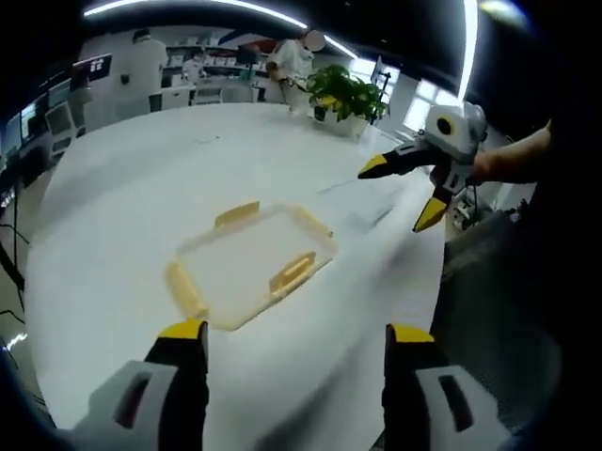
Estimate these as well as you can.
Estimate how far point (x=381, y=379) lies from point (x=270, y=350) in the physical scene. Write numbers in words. one hundred twelve millimetres
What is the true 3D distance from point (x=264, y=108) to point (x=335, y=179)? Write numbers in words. eight hundred fifteen millimetres
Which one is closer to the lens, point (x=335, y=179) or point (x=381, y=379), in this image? point (x=381, y=379)
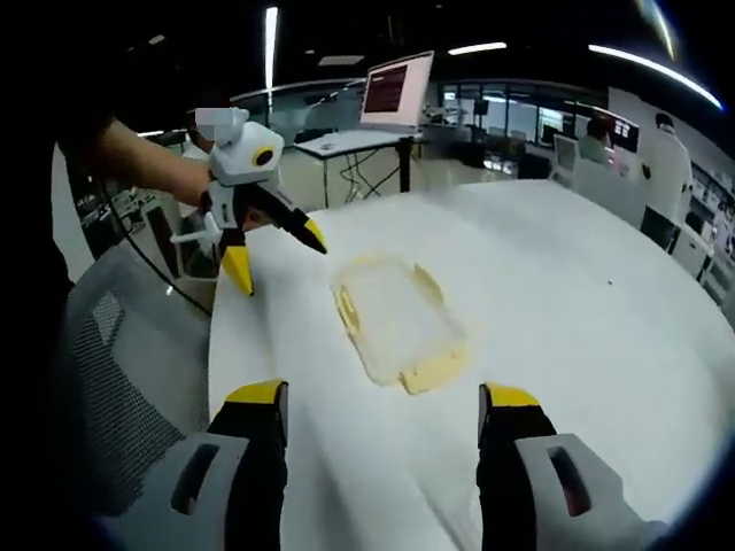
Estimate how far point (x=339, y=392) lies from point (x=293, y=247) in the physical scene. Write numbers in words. two hundred eighty-four millimetres
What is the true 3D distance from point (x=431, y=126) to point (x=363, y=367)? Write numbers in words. five thousand three hundred sixty-four millimetres
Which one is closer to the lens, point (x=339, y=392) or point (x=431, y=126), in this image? point (x=339, y=392)
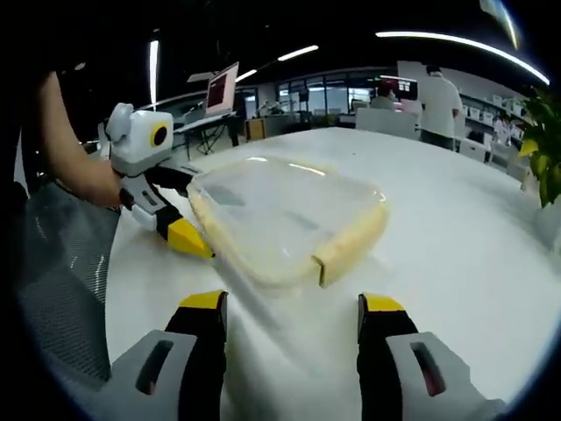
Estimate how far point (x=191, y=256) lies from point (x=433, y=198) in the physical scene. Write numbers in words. three hundred sixty-seven millimetres
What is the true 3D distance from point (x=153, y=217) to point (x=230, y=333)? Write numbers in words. one hundred twenty-five millimetres
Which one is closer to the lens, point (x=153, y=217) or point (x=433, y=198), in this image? point (x=153, y=217)
